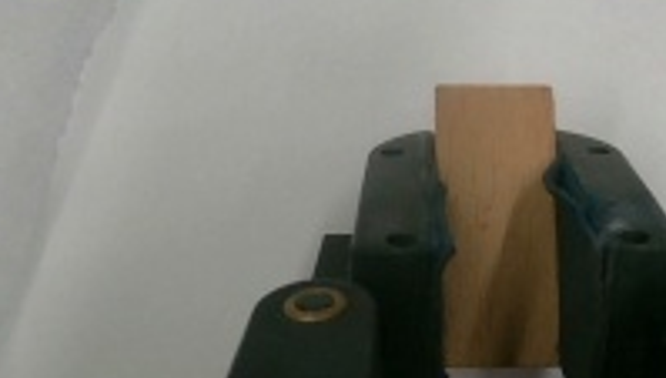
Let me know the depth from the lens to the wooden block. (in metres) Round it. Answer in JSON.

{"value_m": 0.09}

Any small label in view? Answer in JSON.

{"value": false}

